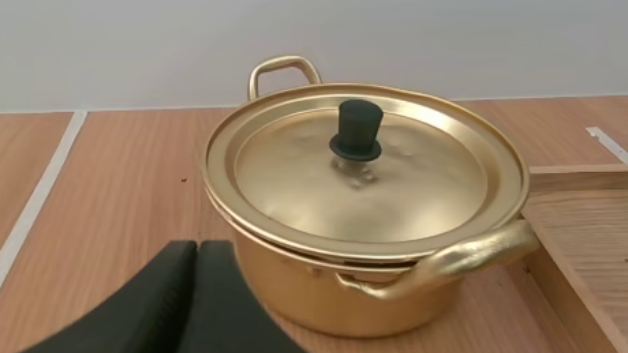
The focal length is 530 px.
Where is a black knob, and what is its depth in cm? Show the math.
Location: (354, 143)
Edges: (354, 159), (358, 99)
Size in the image = √((358 - 354)² + (159 - 99)²) = 60 px
True size ≈ 3.1 cm
Depth = focal length · true size / size in the image = 530 · 3.1 / 60 = 27.4 cm
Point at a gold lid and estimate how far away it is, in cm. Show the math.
Location: (448, 180)
Edges: (216, 130), (512, 216)
Size in the image = √((512 - 216)² + (216 - 130)²) = 308 px
True size ≈ 16.3 cm
Depth = focal length · true size / size in the image = 530 · 16.3 / 308 = 28.0 cm
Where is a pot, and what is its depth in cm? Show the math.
Location: (363, 195)
Edges: (203, 162), (519, 256)
Size in the image = √((519 - 203)² + (256 - 162)²) = 330 px
True size ≈ 15.9 cm
Depth = focal length · true size / size in the image = 530 · 15.9 / 330 = 25.5 cm
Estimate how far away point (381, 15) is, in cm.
45.5
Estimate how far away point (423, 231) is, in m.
0.235
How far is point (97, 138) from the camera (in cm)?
45.1
